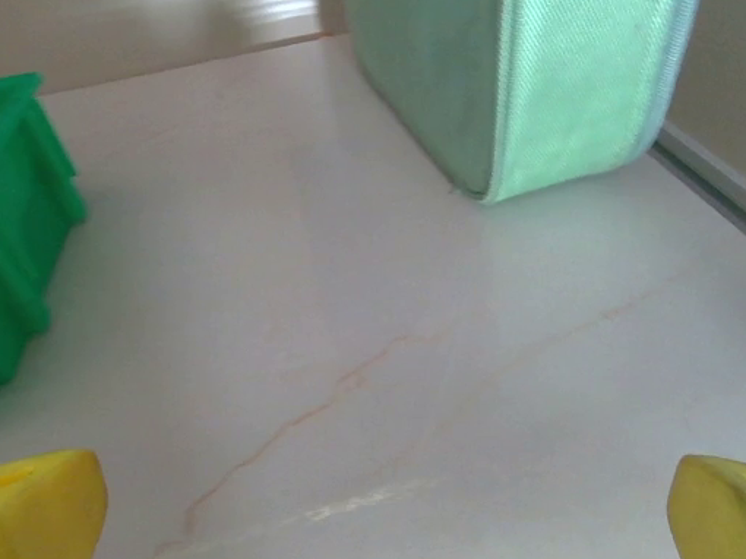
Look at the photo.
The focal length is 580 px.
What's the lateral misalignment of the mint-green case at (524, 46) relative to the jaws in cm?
right: 5.6

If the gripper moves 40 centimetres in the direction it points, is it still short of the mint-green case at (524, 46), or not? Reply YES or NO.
NO

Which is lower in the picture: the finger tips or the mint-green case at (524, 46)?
the finger tips

